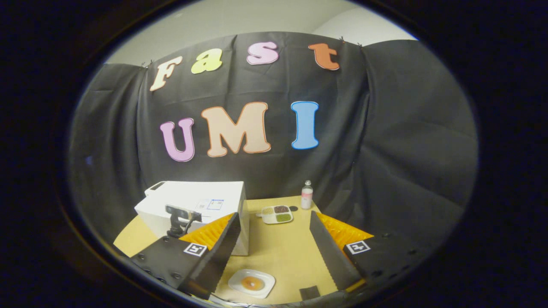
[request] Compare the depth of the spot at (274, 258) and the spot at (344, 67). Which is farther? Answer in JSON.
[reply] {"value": "spot at (344, 67)"}
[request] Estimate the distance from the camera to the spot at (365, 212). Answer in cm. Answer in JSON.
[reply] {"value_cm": 66.4}
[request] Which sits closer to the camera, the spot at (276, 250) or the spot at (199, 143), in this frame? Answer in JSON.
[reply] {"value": "spot at (276, 250)"}
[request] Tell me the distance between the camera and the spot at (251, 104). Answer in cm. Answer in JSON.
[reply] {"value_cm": 63.6}
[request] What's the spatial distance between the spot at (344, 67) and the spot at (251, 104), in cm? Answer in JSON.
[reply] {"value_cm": 65.4}
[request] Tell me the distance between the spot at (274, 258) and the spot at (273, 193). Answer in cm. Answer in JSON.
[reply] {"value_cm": 46.0}
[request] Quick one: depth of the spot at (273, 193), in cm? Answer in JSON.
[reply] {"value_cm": 79.4}
